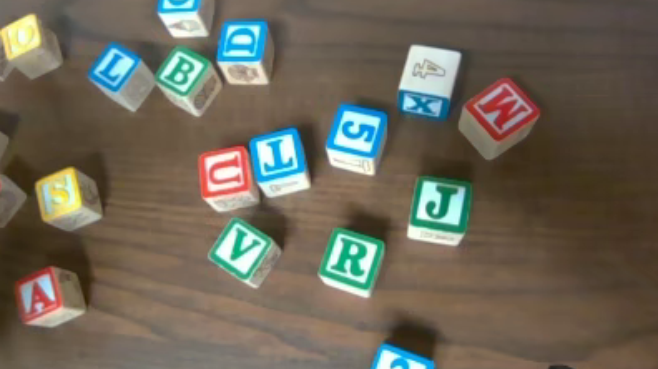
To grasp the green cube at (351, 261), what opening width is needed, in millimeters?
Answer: 30 millimeters.
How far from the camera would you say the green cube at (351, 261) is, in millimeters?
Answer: 301 millimeters.
